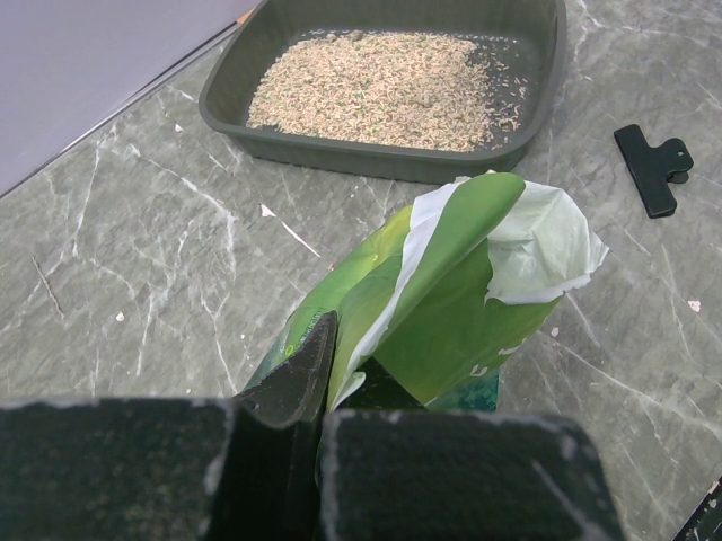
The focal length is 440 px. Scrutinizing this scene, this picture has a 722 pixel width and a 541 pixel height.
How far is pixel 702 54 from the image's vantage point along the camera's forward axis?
450 mm

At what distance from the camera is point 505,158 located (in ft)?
1.22

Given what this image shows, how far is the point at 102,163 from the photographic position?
54.4cm

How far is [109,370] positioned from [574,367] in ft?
1.32

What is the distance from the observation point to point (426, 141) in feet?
1.48

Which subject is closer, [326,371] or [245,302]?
[326,371]

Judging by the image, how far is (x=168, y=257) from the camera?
456 millimetres

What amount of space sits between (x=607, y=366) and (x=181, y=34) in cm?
66.8

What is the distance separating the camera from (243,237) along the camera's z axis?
449 mm

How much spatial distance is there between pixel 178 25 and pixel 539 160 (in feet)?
1.71

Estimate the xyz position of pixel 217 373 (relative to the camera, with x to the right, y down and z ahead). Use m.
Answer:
(-0.124, 0.088, 0.385)

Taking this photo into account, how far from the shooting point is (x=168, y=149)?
0.53m

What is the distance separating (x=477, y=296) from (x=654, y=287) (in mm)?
272

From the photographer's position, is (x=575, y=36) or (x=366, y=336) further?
(x=575, y=36)

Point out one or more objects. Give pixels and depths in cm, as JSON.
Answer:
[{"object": "clean litter", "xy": [384, 90], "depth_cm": 49.5}, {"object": "green bag", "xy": [451, 304], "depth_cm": 14.9}]

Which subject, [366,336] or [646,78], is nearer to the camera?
[366,336]

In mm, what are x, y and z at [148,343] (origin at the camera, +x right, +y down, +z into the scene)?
(-198, 66, 412)

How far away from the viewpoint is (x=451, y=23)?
1.697ft
